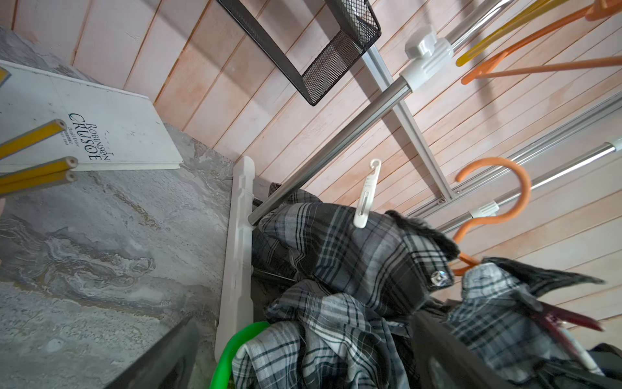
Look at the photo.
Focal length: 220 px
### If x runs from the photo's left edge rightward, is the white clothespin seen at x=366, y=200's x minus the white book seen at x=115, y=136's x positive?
yes

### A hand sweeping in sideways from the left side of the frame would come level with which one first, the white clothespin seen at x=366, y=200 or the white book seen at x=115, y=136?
the white book

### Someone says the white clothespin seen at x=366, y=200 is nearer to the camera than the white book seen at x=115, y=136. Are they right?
yes

